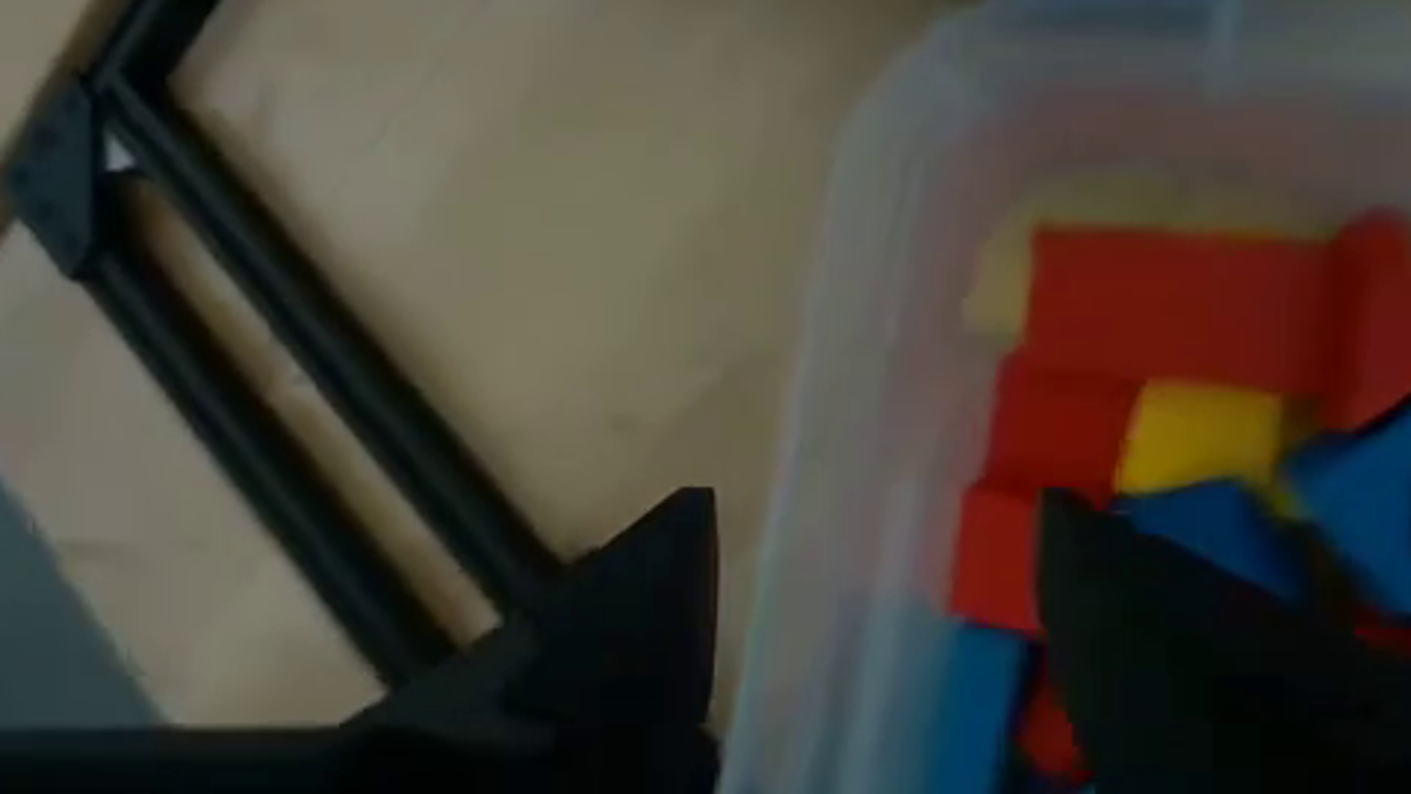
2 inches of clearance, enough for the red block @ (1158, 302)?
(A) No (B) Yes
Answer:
B
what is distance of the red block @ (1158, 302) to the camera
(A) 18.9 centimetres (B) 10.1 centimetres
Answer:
A
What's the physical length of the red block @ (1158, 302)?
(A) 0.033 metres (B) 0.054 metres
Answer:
B
